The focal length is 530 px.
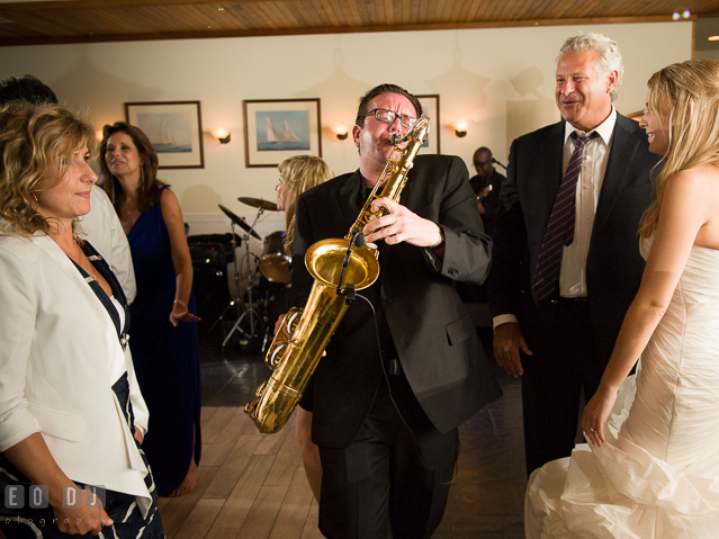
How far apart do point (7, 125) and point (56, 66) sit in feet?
25.4

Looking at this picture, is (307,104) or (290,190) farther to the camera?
(307,104)

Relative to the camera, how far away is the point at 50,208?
1418mm

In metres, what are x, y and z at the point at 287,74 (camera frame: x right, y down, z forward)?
(-1.01, -2.73, 7.52)

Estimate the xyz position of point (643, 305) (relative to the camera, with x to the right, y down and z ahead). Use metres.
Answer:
(0.74, 0.09, 1.38)

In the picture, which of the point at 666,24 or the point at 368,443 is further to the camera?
the point at 666,24

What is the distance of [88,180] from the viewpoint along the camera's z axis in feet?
4.82

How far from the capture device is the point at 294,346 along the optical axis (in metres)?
1.69

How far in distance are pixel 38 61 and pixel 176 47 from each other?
2045 millimetres

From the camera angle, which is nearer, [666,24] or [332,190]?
[332,190]

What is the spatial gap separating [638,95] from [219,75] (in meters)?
5.76

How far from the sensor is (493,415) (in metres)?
3.89

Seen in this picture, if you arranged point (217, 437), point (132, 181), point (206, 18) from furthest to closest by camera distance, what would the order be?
point (206, 18), point (217, 437), point (132, 181)

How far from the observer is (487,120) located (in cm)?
733

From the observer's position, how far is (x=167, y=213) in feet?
9.09

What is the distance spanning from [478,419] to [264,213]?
4.84m

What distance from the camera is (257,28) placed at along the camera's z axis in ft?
24.2

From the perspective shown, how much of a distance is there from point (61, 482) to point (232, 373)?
3999 millimetres

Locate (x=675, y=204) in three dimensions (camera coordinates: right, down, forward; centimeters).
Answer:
(81, -17, 135)

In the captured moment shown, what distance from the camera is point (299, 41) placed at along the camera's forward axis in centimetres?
744

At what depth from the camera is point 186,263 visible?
281 cm

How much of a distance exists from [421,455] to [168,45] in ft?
24.9

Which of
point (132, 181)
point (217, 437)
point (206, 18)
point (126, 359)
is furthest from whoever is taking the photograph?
point (206, 18)
